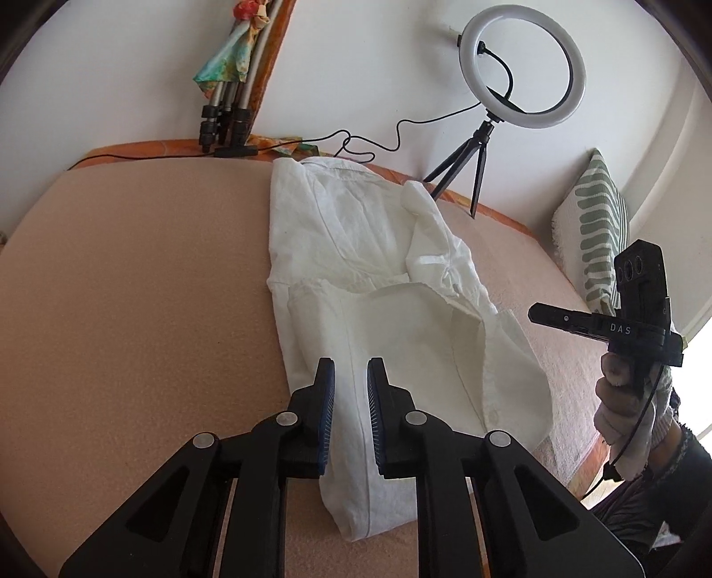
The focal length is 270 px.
- Compute the depth of the surface at x=159, y=319 in camera coordinates.
- Roughly 15.7 centimeters.
- Compute the depth of the surface at x=532, y=221 in camera coordinates.
- Roughly 74.8 centimeters.
- Compute the depth of the surface at x=309, y=214 in camera coordinates.
- Roughly 25.6 centimeters.
- Compute the depth of the surface at x=159, y=336 in camera coordinates.
- Roughly 15.0 centimeters.
